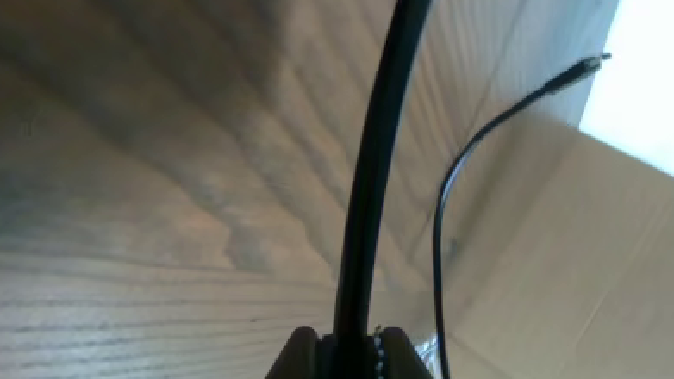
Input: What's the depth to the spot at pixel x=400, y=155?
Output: 23.2 centimetres.
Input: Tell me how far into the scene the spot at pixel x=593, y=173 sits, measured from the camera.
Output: 94.8 centimetres.
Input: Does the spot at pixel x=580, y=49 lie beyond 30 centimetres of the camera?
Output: Yes.
